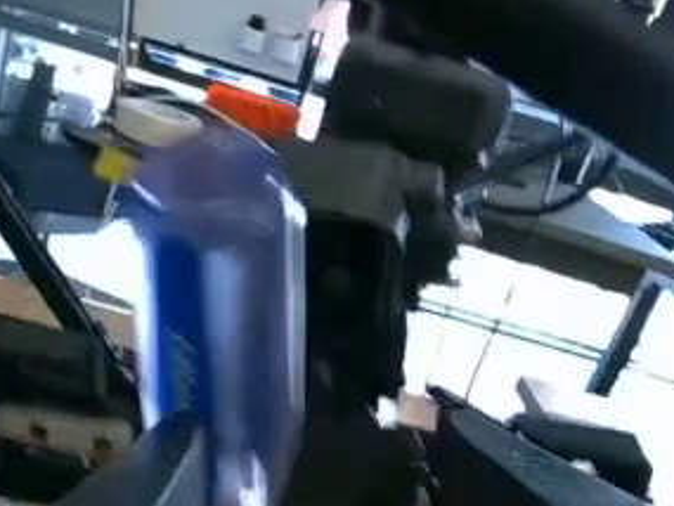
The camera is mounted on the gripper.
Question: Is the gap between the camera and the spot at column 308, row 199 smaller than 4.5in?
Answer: no

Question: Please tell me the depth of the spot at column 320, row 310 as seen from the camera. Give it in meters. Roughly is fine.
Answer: It's about 0.20m away.

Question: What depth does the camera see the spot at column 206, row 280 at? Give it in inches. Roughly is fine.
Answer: I'd say 4in.

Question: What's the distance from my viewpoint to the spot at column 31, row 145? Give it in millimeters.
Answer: Depth: 2238mm.

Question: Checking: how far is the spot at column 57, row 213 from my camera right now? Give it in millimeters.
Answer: 2075mm or so.

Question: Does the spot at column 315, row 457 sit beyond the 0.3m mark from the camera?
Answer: no

